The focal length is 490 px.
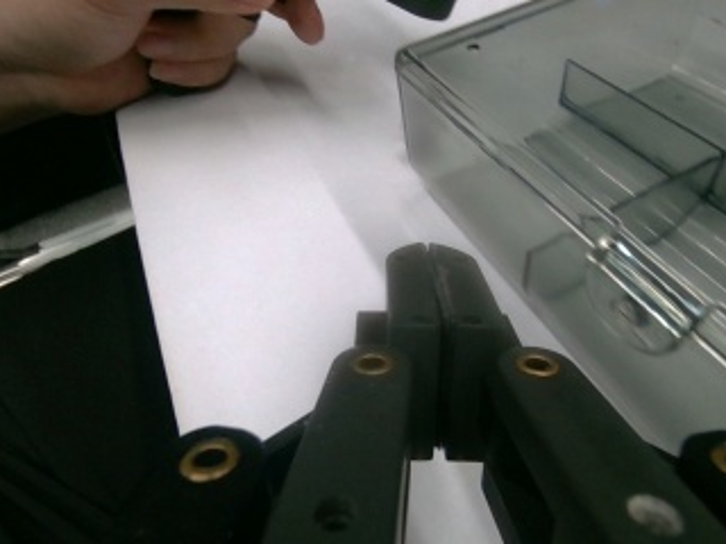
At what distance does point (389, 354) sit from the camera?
72 millimetres

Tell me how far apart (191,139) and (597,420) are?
7.70 inches

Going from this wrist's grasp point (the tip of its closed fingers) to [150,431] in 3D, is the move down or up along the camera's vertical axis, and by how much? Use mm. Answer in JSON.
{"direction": "down", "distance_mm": 66}

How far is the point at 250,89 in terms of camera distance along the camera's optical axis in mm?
225

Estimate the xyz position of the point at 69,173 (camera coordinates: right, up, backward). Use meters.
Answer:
(-0.655, 0.221, -1.130)

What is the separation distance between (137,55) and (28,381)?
164mm

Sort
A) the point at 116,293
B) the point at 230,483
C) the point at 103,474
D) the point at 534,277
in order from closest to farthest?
the point at 230,483 < the point at 534,277 < the point at 103,474 < the point at 116,293

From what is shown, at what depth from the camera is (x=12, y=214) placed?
1185 millimetres

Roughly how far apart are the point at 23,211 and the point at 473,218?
1.34m

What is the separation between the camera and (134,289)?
0.877 feet

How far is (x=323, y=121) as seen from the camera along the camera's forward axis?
0.20 m

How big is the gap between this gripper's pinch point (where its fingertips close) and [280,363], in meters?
0.05

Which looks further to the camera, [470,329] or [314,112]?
[314,112]

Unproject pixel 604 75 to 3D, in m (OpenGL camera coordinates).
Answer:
(0.086, 0.070, -0.171)

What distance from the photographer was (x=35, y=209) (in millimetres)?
1187

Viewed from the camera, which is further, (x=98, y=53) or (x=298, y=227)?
(x=98, y=53)

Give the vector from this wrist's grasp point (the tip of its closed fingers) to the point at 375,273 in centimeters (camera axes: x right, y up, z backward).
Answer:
(-1.0, 0.6, -3.7)

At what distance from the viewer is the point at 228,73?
23.9cm

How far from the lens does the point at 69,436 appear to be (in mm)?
232

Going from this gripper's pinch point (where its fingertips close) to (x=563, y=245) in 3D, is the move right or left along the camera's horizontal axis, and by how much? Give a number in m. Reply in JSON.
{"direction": "right", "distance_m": 0.026}

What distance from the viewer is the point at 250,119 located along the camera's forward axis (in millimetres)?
211

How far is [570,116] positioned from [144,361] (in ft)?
0.72

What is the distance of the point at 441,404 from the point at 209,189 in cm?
13.8

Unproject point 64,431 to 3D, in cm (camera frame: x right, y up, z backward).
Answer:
(-13.7, -7.4, -23.3)

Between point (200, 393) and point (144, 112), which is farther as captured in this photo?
point (144, 112)

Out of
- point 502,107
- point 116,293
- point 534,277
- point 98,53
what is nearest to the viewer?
point 534,277

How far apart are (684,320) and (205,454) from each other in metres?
0.07
